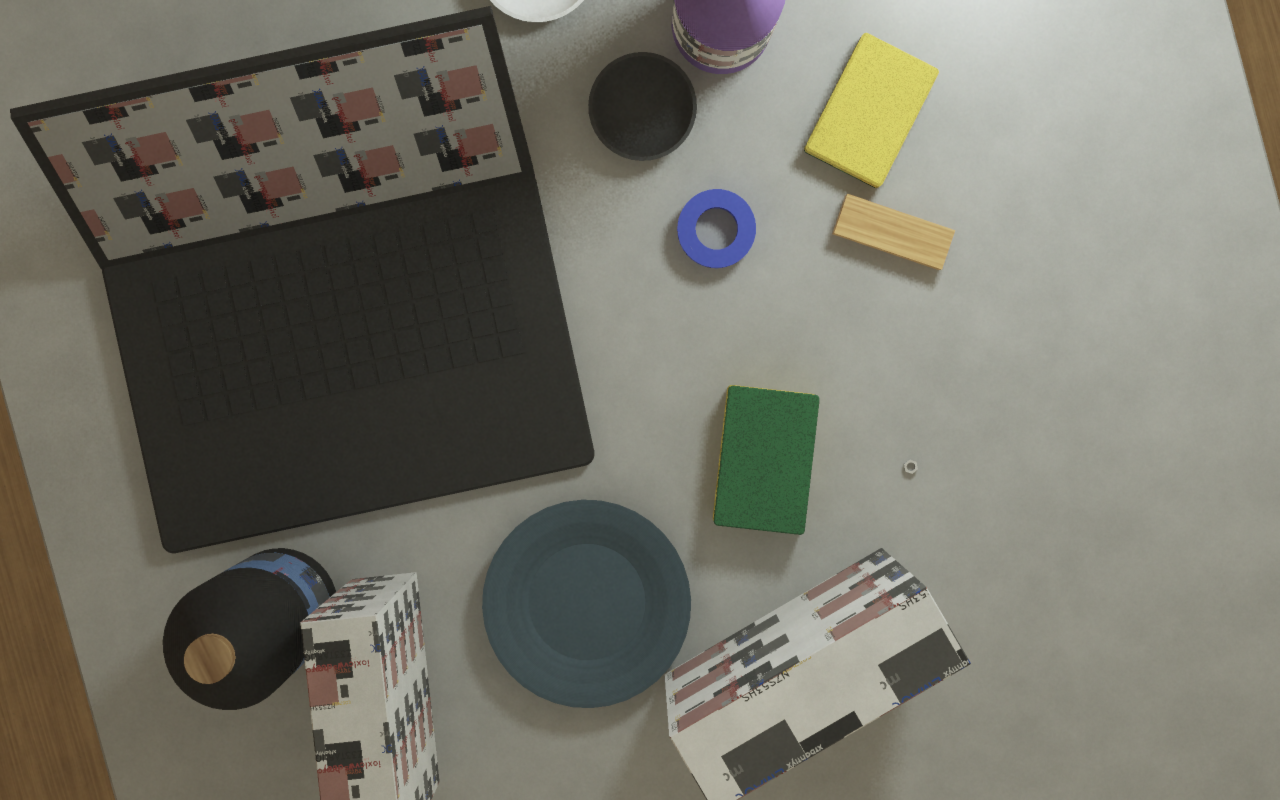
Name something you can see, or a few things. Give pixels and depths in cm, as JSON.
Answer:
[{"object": "bottle", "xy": [244, 628], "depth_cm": 157.1}, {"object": "laptop", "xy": [323, 277], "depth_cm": 182.3}]

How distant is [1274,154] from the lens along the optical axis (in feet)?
8.965

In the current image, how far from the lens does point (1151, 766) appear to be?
1.846m

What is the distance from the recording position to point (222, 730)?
184.5cm

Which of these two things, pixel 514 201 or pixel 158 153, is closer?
pixel 158 153

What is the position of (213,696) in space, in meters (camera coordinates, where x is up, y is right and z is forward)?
(-0.195, -0.280, 1.589)

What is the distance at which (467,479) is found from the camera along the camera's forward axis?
1.828m

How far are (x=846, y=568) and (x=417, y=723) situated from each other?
0.349 m

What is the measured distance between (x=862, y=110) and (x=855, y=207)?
2.85 inches

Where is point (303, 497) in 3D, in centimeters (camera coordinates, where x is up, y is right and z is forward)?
(-7.4, -25.5, 182.9)

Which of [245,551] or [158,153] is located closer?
[158,153]

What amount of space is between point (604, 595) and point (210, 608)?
363mm

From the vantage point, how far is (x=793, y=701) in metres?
1.555

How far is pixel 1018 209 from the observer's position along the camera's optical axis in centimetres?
183.5

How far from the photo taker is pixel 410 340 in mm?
1824

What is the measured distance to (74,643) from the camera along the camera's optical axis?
1.844 meters

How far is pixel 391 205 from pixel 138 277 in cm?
19.9

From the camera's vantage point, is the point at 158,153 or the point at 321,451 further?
the point at 321,451
